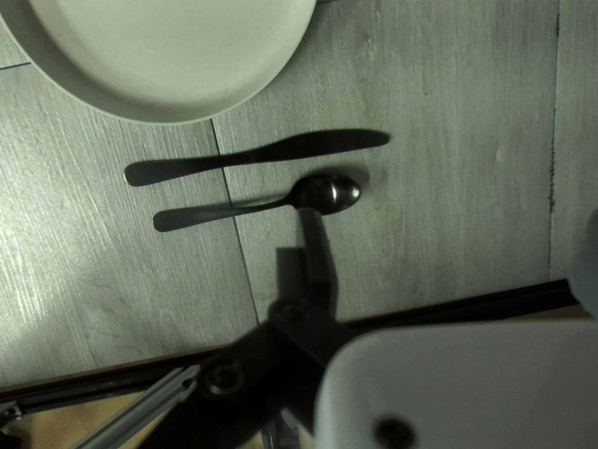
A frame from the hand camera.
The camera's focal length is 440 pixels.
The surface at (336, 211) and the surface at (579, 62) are 0.247 m apart.
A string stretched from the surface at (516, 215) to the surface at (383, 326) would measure 0.172 m.
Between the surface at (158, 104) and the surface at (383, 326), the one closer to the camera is the surface at (158, 104).
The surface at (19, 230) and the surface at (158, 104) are 0.184 m apart.
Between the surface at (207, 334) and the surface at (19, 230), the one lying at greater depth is the surface at (207, 334).
